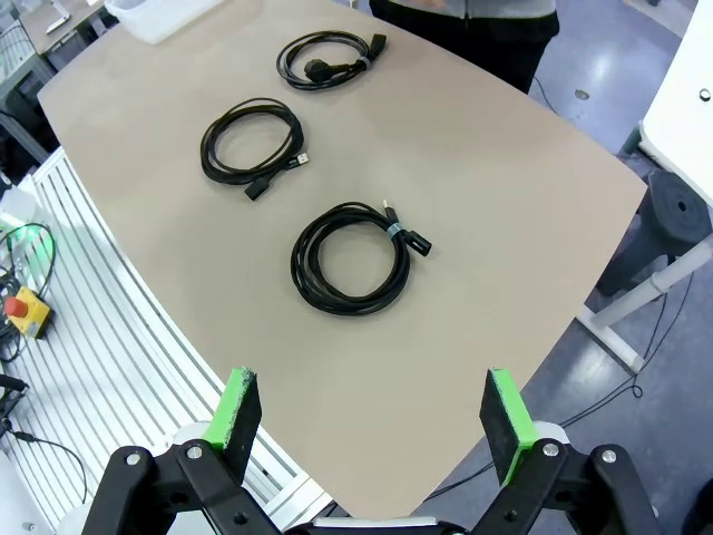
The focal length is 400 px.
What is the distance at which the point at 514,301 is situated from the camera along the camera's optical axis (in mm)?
441

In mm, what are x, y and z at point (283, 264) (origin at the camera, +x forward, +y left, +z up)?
(481, 90, 14)

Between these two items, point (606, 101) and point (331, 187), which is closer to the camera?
point (331, 187)

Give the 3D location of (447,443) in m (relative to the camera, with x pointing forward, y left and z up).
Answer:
(0.393, -0.094, -0.175)

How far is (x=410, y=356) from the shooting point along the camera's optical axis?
1.410 ft

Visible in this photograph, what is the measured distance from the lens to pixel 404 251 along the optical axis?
0.454 m

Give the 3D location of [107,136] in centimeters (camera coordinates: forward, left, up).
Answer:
(60.9, 46.0, 25.7)

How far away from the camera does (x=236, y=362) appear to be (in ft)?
1.451

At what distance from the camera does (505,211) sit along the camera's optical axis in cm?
48.4

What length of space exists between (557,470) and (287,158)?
509 mm

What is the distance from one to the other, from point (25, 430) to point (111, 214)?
509 mm

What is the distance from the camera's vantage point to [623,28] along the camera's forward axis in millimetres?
1902

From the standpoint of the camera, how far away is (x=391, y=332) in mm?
441

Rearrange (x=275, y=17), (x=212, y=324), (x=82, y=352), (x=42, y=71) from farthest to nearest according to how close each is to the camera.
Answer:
(x=42, y=71) → (x=275, y=17) → (x=82, y=352) → (x=212, y=324)

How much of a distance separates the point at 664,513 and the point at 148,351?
1697 mm

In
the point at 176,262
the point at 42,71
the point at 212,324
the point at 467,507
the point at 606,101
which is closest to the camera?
the point at 212,324

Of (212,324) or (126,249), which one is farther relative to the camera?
(126,249)

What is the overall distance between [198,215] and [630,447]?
4.808 ft

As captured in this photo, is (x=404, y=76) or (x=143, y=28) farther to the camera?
(x=143, y=28)

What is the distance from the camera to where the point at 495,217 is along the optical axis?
1.578ft

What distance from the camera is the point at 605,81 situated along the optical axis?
5.602 feet

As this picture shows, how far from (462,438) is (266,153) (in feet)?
1.474

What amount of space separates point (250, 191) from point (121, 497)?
1.572 ft
